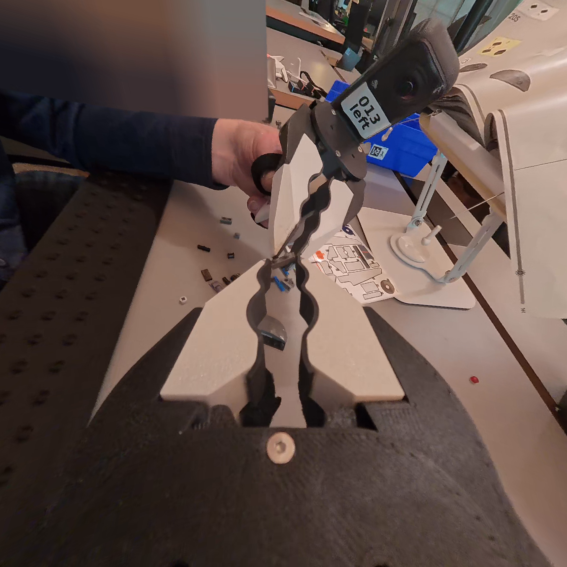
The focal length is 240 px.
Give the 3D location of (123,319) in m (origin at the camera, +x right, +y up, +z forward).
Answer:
(-0.155, -0.034, 0.229)

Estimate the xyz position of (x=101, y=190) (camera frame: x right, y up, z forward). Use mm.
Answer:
(-231, 118, 301)

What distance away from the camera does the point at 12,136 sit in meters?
0.290

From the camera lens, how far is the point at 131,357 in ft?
0.708

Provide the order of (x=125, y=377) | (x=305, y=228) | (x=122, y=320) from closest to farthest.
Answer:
(x=125, y=377) < (x=305, y=228) < (x=122, y=320)

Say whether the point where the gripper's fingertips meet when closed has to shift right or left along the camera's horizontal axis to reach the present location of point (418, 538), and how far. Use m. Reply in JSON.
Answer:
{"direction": "right", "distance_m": 0.021}

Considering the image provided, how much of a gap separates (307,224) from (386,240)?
0.304 meters

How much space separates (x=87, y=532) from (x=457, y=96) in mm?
437

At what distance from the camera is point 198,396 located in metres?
0.063

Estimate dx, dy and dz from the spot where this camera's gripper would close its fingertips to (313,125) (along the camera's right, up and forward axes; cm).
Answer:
(2.4, 11.2, 3.9)

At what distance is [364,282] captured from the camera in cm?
35.0

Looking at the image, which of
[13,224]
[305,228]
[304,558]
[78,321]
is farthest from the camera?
[13,224]

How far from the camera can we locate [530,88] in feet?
0.813

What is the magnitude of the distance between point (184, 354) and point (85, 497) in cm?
3.5

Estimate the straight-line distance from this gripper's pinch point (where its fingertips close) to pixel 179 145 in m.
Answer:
0.234

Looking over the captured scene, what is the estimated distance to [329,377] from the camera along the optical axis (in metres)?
0.068

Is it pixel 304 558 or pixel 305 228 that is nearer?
pixel 304 558

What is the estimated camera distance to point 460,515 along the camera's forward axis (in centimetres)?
4.1

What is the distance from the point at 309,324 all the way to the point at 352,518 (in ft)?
0.230

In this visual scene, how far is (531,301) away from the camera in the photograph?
0.679ft

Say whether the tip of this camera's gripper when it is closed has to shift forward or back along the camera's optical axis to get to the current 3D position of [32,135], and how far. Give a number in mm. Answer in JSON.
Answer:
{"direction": "forward", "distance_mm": 135}

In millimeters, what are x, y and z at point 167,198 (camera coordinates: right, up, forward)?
(-169, 123, 346)

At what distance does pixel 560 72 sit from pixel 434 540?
0.410m

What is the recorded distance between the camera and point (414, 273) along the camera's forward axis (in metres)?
0.393

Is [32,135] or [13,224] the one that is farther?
[32,135]

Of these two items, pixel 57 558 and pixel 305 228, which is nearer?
pixel 57 558

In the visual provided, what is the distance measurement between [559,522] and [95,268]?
508mm
